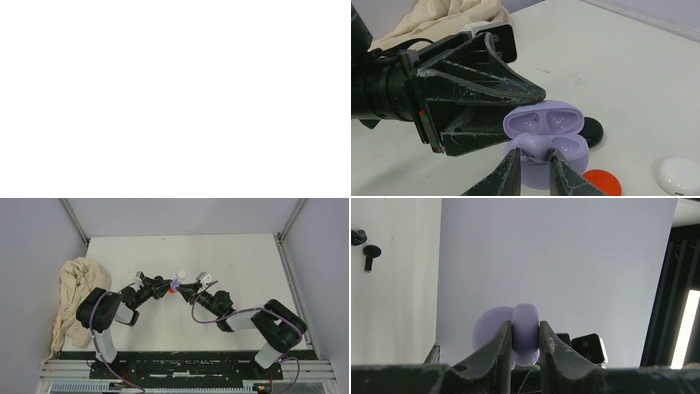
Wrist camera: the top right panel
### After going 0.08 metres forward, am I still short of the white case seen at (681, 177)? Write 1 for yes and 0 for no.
0

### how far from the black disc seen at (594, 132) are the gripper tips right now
0.225 metres in a straight line.

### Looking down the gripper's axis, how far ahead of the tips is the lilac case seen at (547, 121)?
0.024 metres forward.

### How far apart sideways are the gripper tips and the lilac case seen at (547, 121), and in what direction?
Estimate: 0.007 metres to the right.

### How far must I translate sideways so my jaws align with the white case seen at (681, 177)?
0.156 metres to the right.

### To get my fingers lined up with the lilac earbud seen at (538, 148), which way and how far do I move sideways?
Best guess: 0.002 metres to the right.

